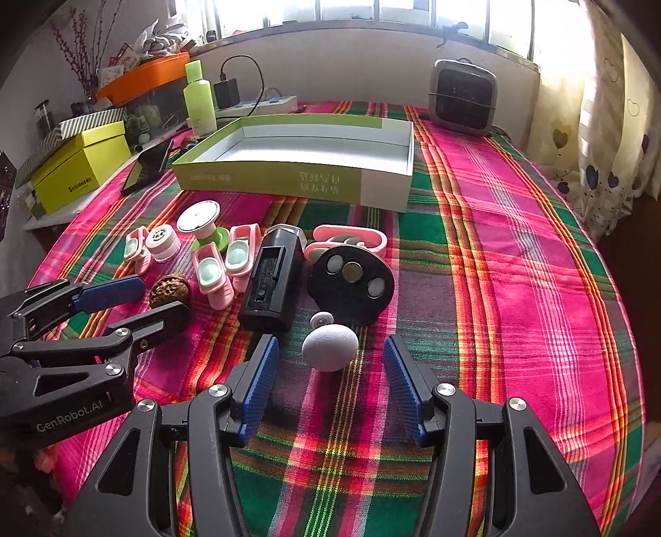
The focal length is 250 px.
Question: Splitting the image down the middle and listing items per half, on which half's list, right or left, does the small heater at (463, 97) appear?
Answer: right

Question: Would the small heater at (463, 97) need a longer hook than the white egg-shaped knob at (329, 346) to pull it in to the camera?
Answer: yes

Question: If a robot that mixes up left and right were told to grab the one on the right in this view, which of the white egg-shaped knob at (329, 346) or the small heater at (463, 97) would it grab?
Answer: the white egg-shaped knob

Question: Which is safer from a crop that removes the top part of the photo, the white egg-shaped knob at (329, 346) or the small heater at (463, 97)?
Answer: the white egg-shaped knob

